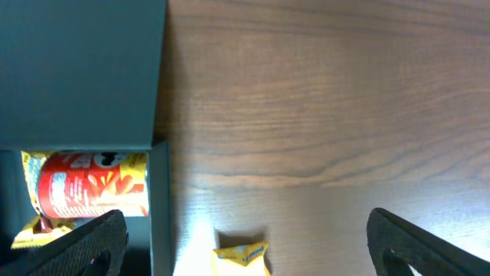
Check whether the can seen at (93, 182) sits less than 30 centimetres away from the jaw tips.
yes

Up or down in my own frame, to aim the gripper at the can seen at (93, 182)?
down

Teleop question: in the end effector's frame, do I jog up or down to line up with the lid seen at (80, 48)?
up

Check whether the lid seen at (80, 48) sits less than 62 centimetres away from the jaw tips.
yes

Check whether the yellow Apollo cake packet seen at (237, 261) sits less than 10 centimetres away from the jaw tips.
no

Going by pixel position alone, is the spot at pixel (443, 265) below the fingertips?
yes

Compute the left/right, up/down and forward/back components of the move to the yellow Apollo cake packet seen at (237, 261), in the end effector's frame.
left: 0.7 centimetres, down: 18.7 centimetres and forward: 13.6 centimetres

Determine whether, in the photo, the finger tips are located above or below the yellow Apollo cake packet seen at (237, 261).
above

